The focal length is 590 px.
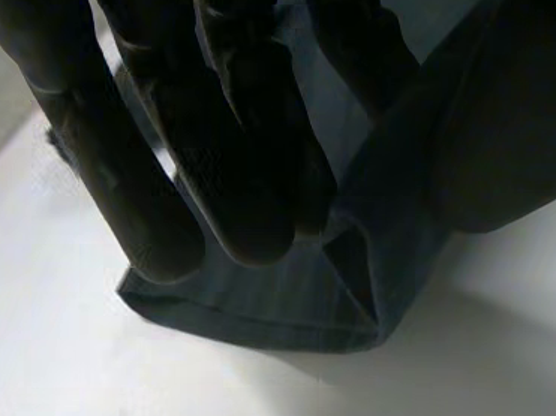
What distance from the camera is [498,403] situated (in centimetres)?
20.4

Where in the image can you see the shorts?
(319, 291)

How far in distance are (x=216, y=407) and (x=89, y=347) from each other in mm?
122

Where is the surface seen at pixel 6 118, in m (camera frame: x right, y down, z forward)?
(-0.327, -0.106, 0.751)

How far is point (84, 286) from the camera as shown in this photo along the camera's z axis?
0.41 metres

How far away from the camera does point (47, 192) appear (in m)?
0.56

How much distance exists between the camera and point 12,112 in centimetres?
75.2

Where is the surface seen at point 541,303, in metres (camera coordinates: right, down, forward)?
(0.102, 0.037, 0.219)

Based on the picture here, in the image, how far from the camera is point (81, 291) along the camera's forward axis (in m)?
0.40

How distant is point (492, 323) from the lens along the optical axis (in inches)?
8.78

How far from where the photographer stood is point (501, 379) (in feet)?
0.68

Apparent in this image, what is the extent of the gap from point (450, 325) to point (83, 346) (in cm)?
23.1

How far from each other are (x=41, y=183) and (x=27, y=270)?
0.13m

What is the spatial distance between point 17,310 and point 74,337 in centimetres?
10.3

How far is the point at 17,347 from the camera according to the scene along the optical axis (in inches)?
16.20
